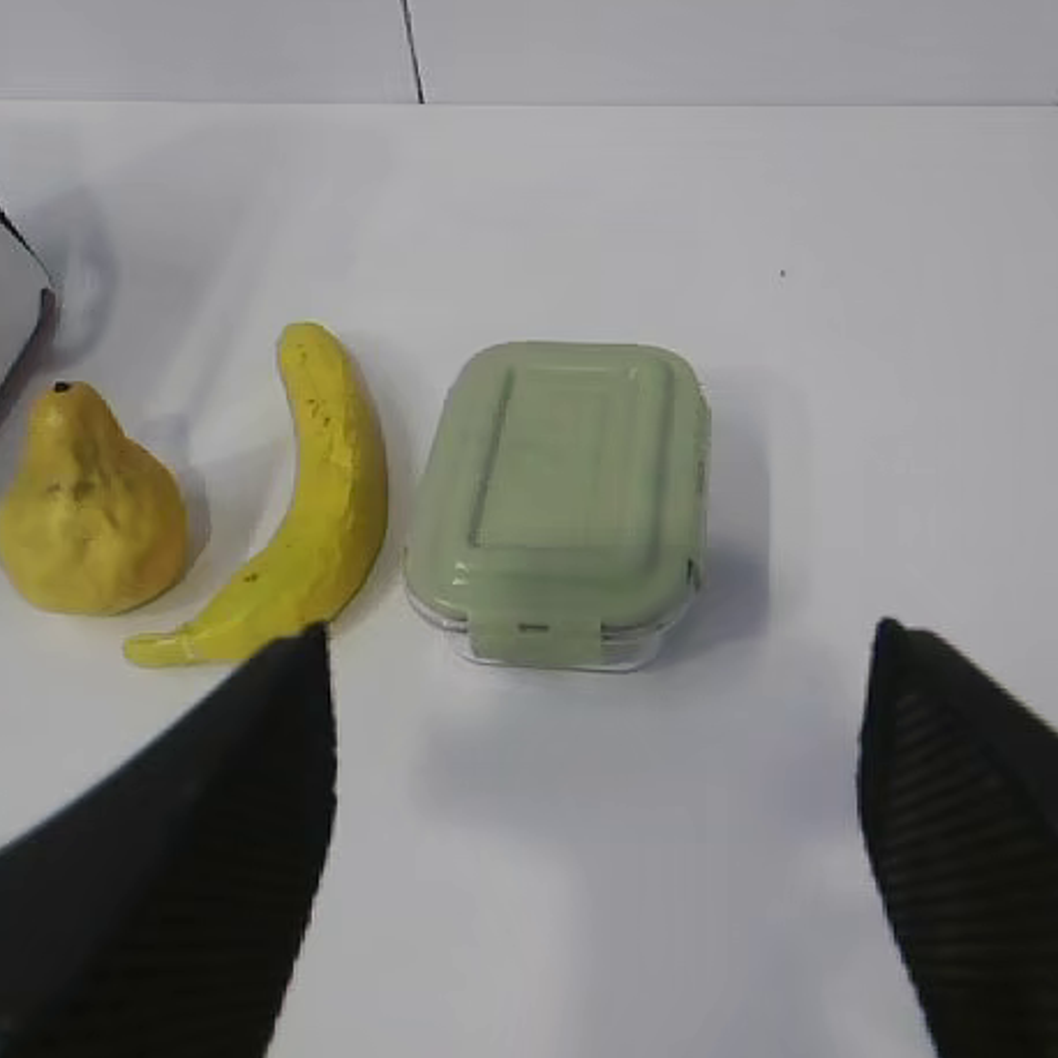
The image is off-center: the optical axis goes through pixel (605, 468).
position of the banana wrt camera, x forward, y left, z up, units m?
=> 0.434, 0.116, -0.027
